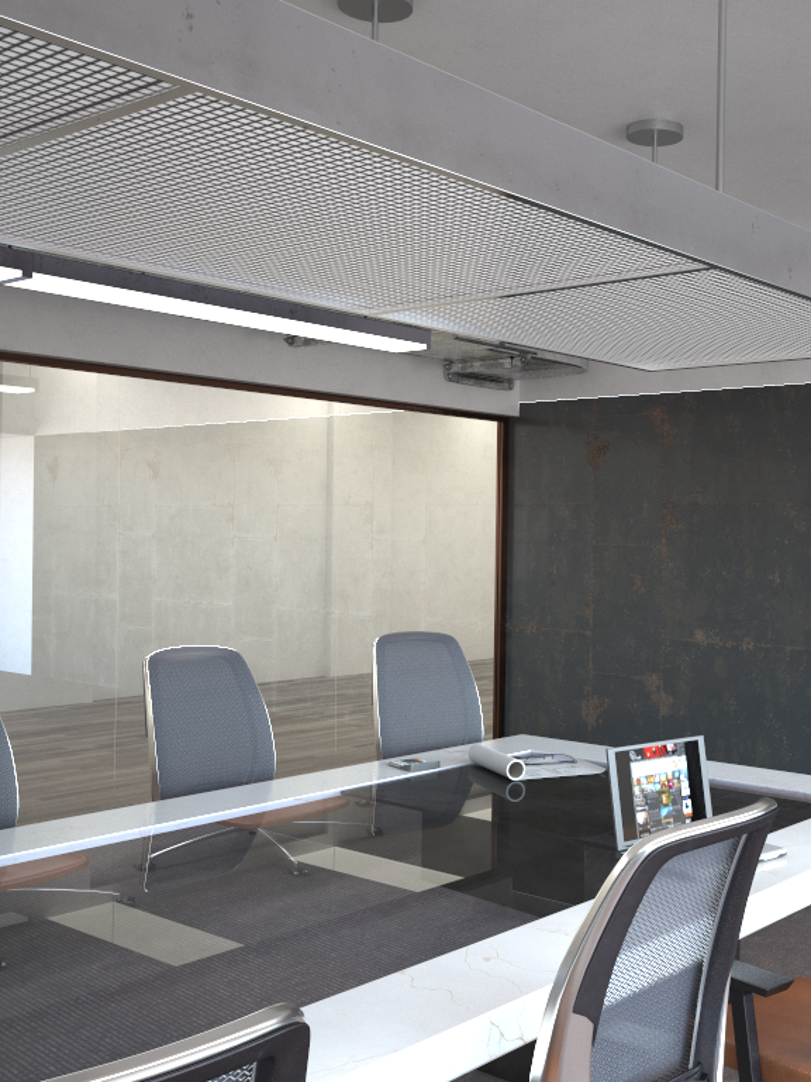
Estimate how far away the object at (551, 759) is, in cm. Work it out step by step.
Endpoints: (518, 758), (575, 758)
Physical size: about 20.7 cm
Apparent size = 575 - 518 = 57 px
Focal length: about 1250 px
Distance = focal length * physical size / apparent size = 1250 * 20.7 / 57 = 453.9 cm
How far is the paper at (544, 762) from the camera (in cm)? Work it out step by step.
Endpoints: (468, 754), (603, 771)
Physical size: about 48.5 cm
Apparent size = sqrt((603 - 468)^2 + (771 - 754)^2) = 136 px
Distance = focal length * physical size / apparent size = 1250 * 48.5 / 136 = 445.8 cm
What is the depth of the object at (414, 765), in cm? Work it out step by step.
Endpoints: (388, 764), (440, 764)
Physical size: about 18.1 cm
Apparent size = 440 - 388 = 52 px
Distance = focal length * physical size / apparent size = 1250 * 18.1 / 52 = 435.1 cm
